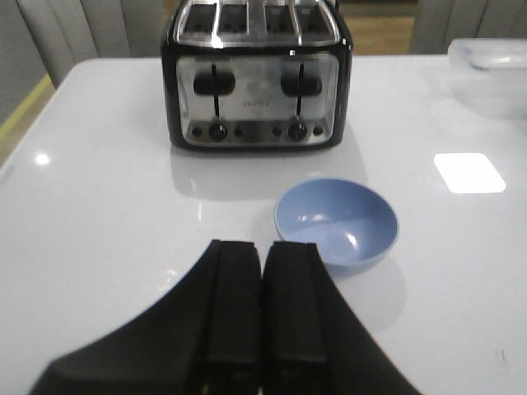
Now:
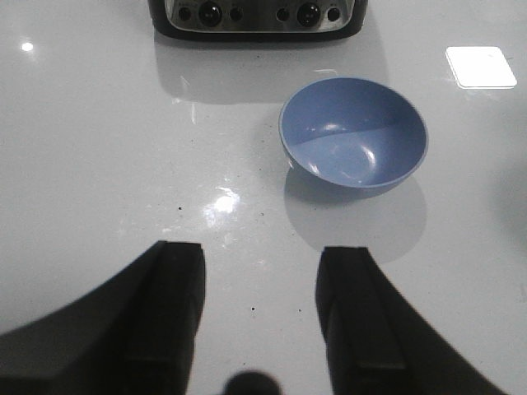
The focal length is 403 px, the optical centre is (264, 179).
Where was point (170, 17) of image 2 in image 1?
[185, 135]
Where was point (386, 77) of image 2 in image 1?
[365, 178]
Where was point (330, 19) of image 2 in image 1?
[315, 134]
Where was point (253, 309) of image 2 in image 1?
hidden
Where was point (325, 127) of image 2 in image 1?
[314, 218]
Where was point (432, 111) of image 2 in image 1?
[405, 206]
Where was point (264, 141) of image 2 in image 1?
[262, 231]
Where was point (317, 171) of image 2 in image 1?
hidden
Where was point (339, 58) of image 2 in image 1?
[324, 164]
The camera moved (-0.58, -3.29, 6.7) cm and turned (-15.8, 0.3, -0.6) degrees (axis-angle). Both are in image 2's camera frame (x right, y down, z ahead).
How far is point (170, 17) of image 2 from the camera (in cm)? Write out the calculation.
In image 1: (185, 135)
Lens distortion: small
Corrected for the turn = (185, 135) rotated by (15.8, -0.3, 0.6) degrees = (178, 15)
Disparity in x = 178 - 170 = 8 px, too small to triangulate
Depth by eye ≈ 47.3 cm
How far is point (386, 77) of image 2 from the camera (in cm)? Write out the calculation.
In image 1: (365, 178)
Lens distortion: small
Corrected for the turn = (365, 178) rotated by (15.8, -0.3, 0.6) degrees = (367, 65)
Disparity in x = 367 - 386 = -19 px
Pixels from centre = 367 - 264 = 103 px
Depth = (focal length × move right - pixels from centre × move ahead) / disparity = (403 × (-0.58) - 103 × 6.7) / (-19) = (-233.74 - 690.1) / (-19) = -923.84 / (-19) = 48.6 cm
